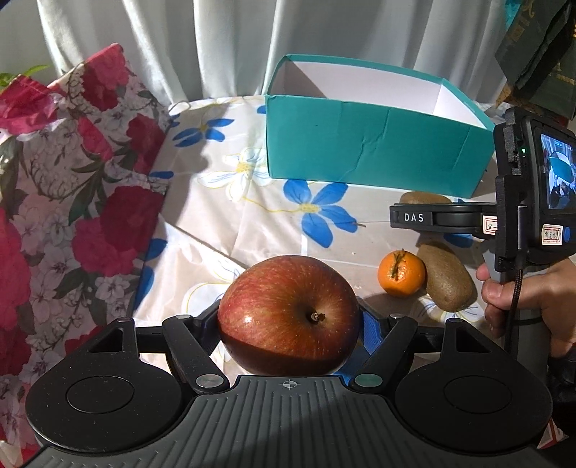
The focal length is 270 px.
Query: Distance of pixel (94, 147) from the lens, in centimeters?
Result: 23.4 cm
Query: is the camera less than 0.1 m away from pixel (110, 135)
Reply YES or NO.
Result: NO
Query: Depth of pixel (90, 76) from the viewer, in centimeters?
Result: 23.8 cm
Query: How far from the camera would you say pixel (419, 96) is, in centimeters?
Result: 39.4 cm
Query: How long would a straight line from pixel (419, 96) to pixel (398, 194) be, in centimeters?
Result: 23.6 cm
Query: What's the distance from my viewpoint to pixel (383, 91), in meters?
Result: 0.401 m
